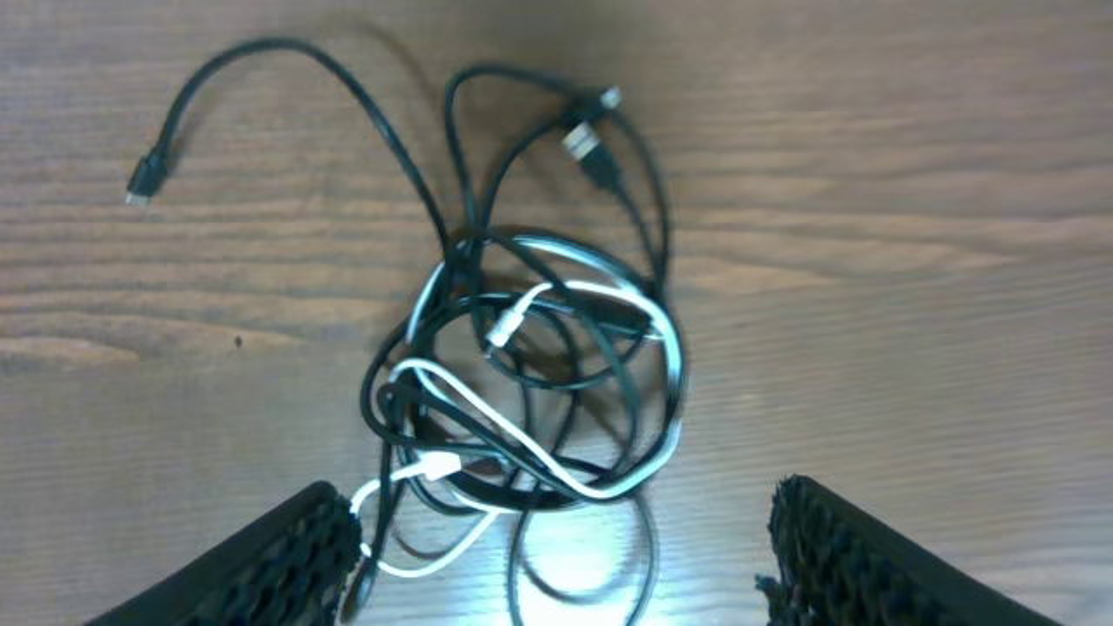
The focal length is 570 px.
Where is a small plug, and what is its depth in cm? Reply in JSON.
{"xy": [148, 176], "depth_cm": 26.0}
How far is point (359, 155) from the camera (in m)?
0.273
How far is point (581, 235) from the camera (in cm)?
28.0
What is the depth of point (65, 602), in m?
0.258
